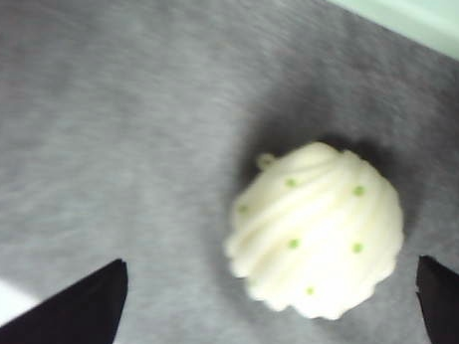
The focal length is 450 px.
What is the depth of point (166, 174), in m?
0.166
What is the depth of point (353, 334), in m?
0.162
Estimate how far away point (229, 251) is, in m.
0.152
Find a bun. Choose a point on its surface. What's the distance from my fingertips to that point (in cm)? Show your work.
Where the fingertips would meet: at (275, 273), depth ~ 12.3 cm
Bun: at (317, 228), depth ~ 13.5 cm
Ahead = object depth - fingertip depth = 13.5 - 12.3 = 1.2 cm
Right of the fingertips ~ 1.3 cm
Down from the fingertips ~ -1.1 cm
Straight-line distance = sqrt(ahead**2 + right**2 + down**2) = sqrt(1.2**2 + 1.3**2 + (-1.1)**2) = 2.1 cm
